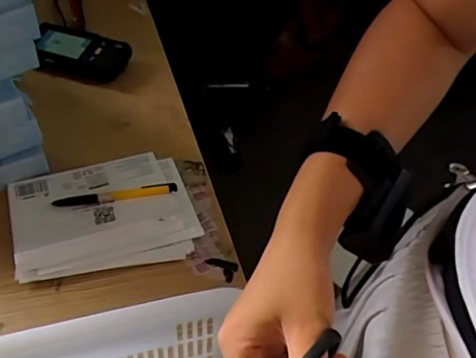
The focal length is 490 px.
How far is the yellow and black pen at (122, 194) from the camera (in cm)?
56.0
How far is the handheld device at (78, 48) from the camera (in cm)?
73.5
